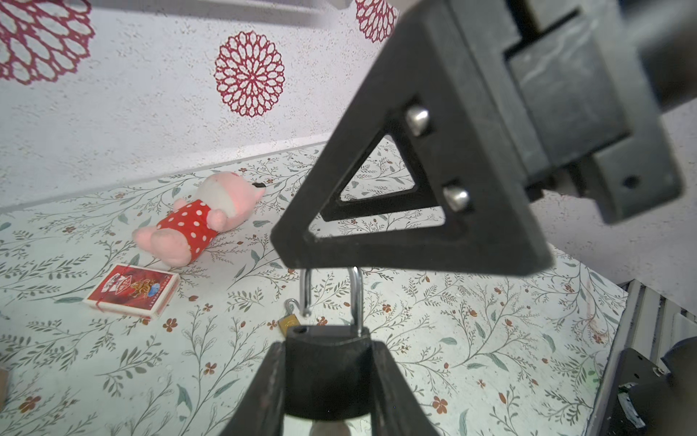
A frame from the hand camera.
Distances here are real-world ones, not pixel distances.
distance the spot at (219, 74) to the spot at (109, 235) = 36.2cm
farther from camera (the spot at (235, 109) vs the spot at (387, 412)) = the spot at (235, 109)
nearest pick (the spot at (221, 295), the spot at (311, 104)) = the spot at (221, 295)
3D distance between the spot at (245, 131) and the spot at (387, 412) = 66.7cm
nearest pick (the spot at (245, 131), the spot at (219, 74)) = the spot at (219, 74)
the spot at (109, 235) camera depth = 40.2cm
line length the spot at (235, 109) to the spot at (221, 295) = 42.5cm
